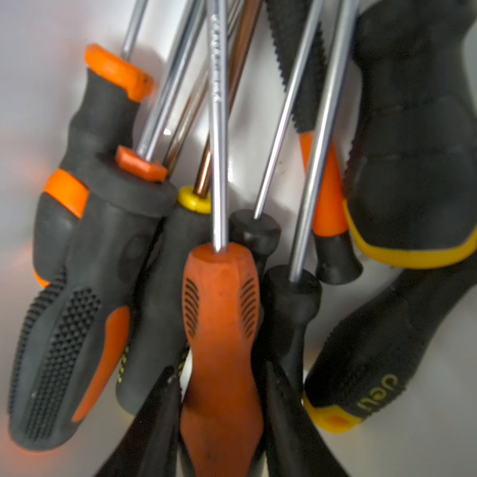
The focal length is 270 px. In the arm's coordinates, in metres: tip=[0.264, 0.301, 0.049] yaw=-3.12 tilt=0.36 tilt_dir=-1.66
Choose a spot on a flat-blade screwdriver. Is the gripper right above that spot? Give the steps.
Flat-blade screwdriver: pixel (221, 418)
Spot straight below the gripper: (219, 385)
Gap right in the image ≈ -0.001 m
Gap up in the image ≈ 0.007 m (measured in the arm's xy plane; from this camera angle, the point appears below the landing spot)
Image right, in the arm's axes = (cos(yaw), sin(yaw)) = (cos(-3.12), sin(-3.12)) = (-1.000, -0.022)
Image up, in the arm's axes = (-sin(yaw), cos(yaw)) = (0.022, -1.000)
Move = gap right × image right + gap up × image up = -0.001 × (-1.000, -0.022) + 0.007 × (0.022, -1.000) = (0.001, -0.007) m
New position = tip + move = (0.264, 0.301) + (0.001, -0.007) = (0.265, 0.294) m
Distance to move = √(0.001² + (-0.007)²) = 0.007 m
Lined up (within 0.02 m)? 0.007 < 0.02, so yes
